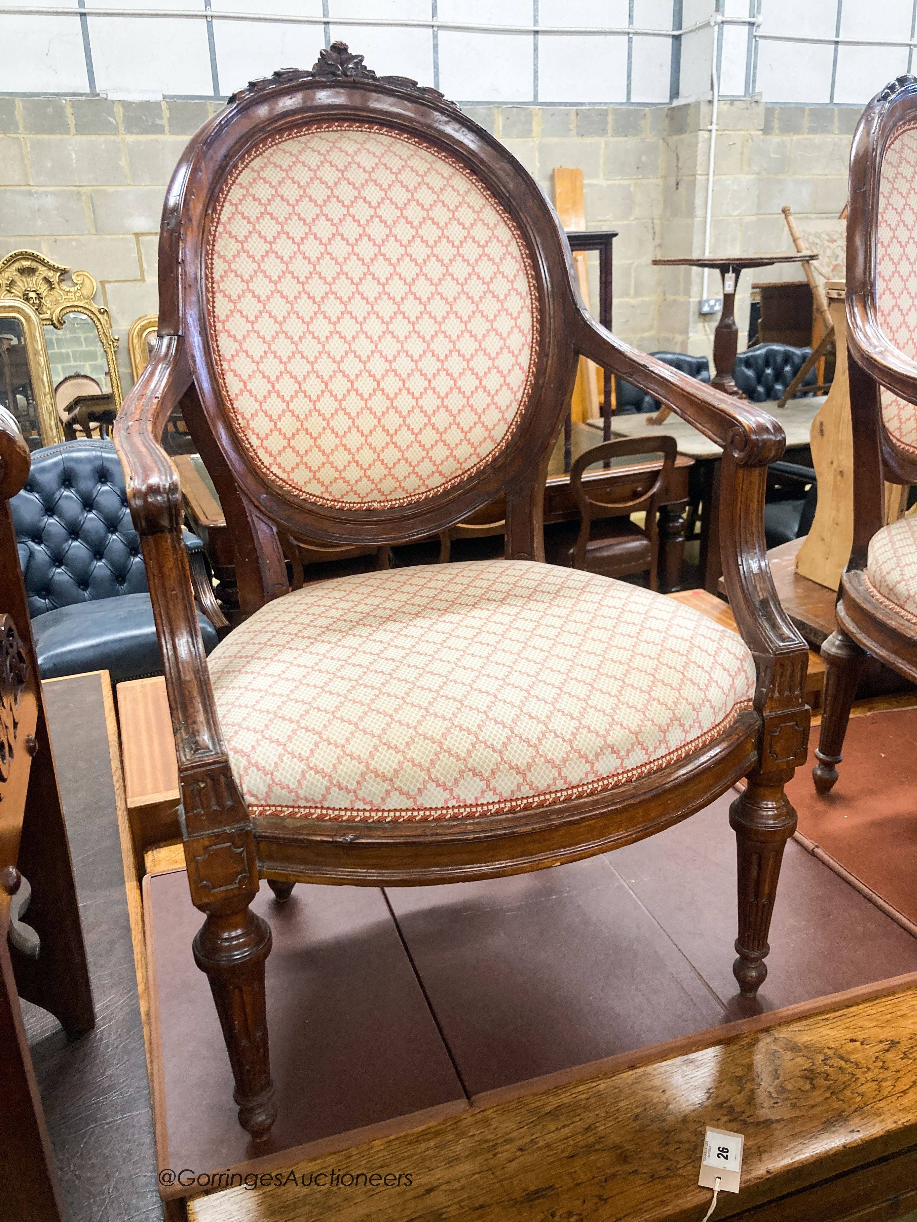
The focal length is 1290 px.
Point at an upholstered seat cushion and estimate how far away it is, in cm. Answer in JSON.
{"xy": [466, 692], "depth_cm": 122.9}
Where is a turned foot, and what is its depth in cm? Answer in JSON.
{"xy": [241, 1007], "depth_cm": 122.5}
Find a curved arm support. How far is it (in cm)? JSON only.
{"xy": [179, 625], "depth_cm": 120.1}
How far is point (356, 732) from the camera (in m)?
1.193
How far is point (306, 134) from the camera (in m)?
1.502
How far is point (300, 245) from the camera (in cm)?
150.6
